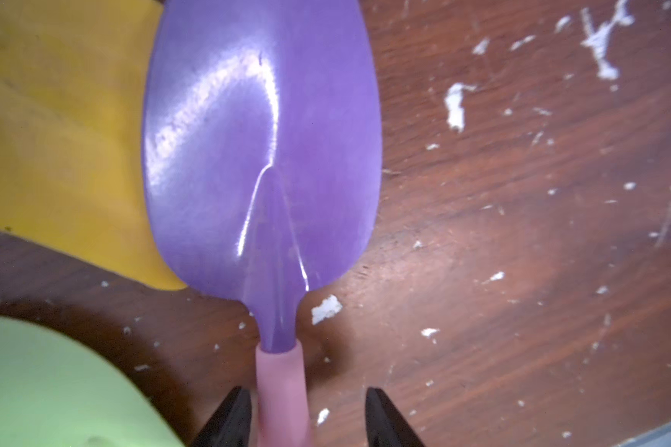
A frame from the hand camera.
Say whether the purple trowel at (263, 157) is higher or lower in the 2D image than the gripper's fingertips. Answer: higher
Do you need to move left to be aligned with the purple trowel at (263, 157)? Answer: yes
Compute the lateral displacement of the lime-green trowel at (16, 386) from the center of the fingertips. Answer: 10.2 centimeters to the left
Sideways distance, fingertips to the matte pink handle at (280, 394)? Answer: 0.8 centimeters to the left
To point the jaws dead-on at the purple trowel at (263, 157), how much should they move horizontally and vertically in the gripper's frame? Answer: 1.2 centimeters to the left, 7.6 centimeters up
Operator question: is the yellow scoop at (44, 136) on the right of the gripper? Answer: no
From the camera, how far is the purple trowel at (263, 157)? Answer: 7.3 centimeters
